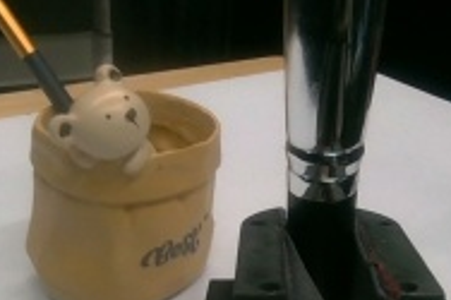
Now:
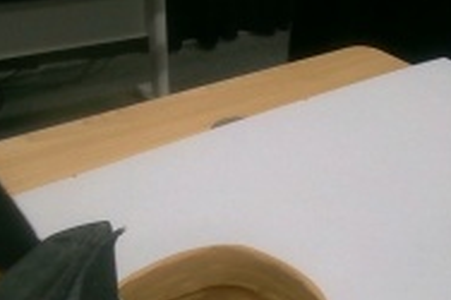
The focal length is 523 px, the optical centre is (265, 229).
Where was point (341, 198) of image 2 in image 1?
[252, 136]
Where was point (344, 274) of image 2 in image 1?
[249, 177]
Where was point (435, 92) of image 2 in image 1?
hidden
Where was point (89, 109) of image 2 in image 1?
hidden
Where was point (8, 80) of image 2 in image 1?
out of view
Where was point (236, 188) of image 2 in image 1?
hidden
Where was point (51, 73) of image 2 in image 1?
out of view
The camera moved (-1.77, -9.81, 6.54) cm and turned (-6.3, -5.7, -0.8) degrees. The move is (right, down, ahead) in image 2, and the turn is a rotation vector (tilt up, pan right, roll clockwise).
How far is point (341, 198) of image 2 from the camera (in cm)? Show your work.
Match in image 1: (252, 136)
Lens distortion: small
Corrected for the turn = (252, 136) rotated by (6.3, 5.7, 0.8) degrees = (306, 75)
Disparity in y = 75 − 198 = -123 px
Pixels from centre = 75 − 229 = -154 px
Depth = (focal length × move down − pixels from centre × move ahead) / disparity = (523 × (-9.81) − (-154) × 6.54) / (-123) = (-5130.63 − (-1007.16)) / (-123) = -4123.47 / (-123) = 33.5 cm
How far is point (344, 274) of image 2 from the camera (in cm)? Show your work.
Match in image 1: (249, 177)
Lens distortion: small
Corrected for the turn = (249, 177) rotated by (6.3, 5.7, 0.8) degrees = (302, 118)
Disparity in y = 118 − 274 = -156 px
Pixels from centre = 118 − 229 = -111 px
Depth = (focal length × move down − pixels from centre × move ahead) / disparity = (523 × (-9.81) − (-111) × 6.54) / (-156) = (-5130.63 − (-725.94)) / (-156) = -4404.69 / (-156) = 28.2 cm
